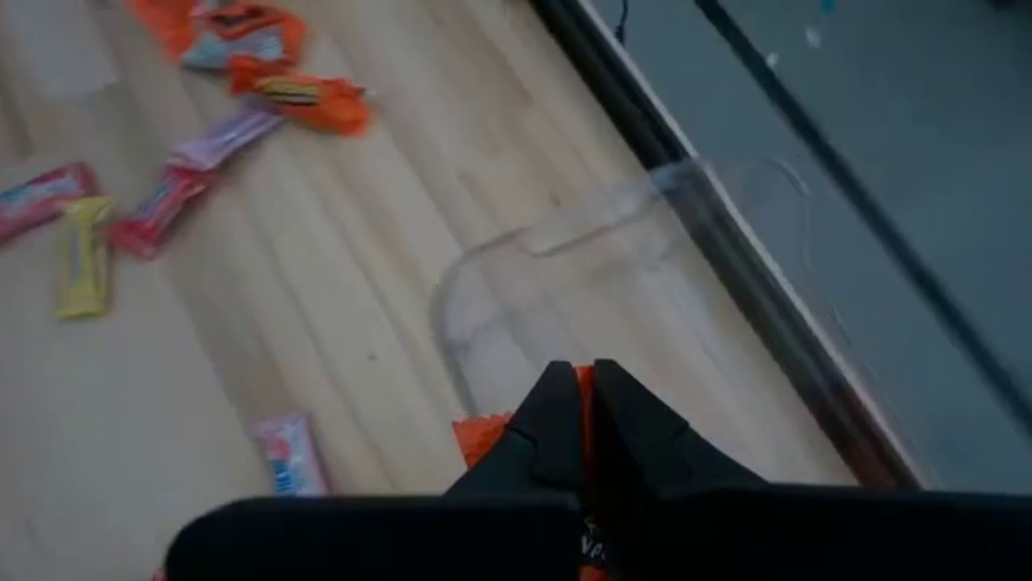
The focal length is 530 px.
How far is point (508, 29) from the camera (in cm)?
35.0
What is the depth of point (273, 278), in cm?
28.3
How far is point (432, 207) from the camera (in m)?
0.31
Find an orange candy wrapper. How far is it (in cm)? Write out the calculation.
Pixel: (249, 29)
Edges: (153, 34), (303, 34)
Apparent size = 303 − 153 = 150 px
True size ≈ 8.6 cm
Depth = focal length × true size ÷ apparent size = 530 × 8.6 ÷ 150 = 30.4 cm
